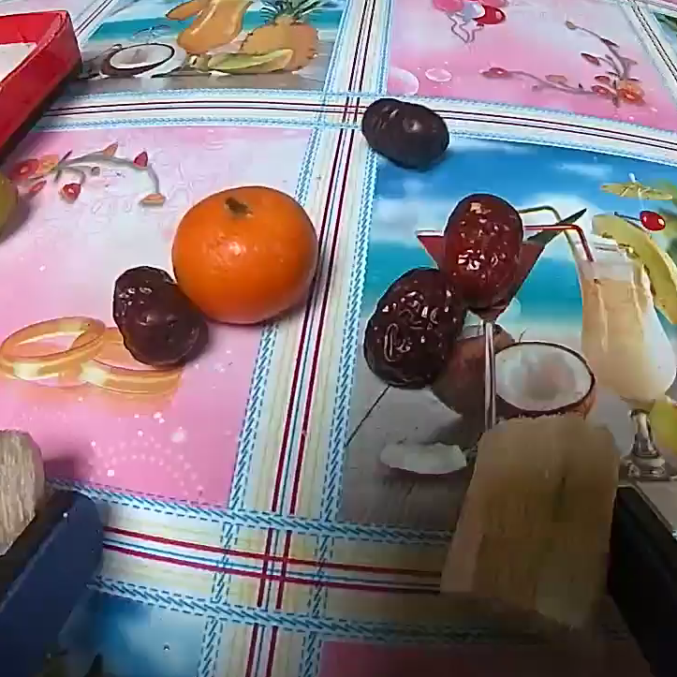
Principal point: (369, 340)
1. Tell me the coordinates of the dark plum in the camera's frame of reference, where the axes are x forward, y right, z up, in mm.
(164, 18, 58)
